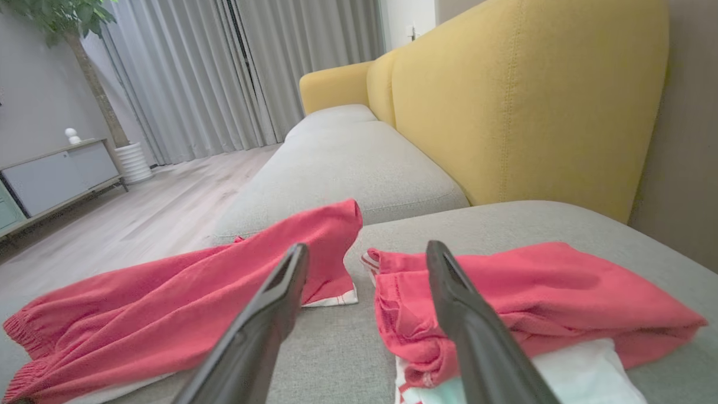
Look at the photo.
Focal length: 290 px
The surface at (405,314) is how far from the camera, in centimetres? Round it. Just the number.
17

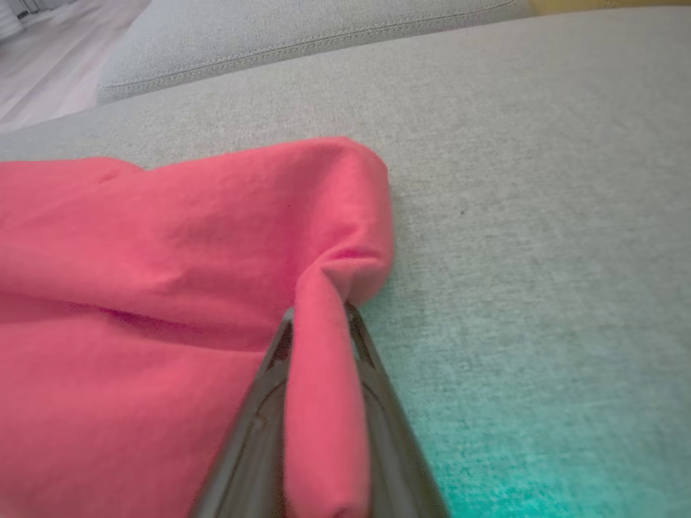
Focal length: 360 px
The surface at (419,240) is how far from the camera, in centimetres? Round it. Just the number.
12

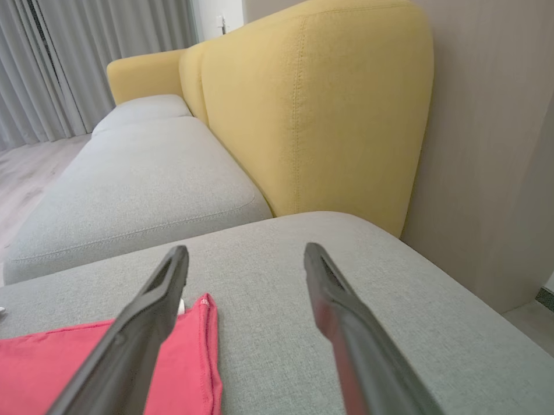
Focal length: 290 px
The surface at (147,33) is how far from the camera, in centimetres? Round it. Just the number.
296

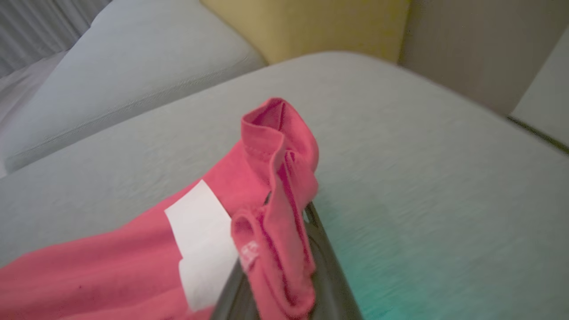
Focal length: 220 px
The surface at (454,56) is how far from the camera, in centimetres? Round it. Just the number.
44

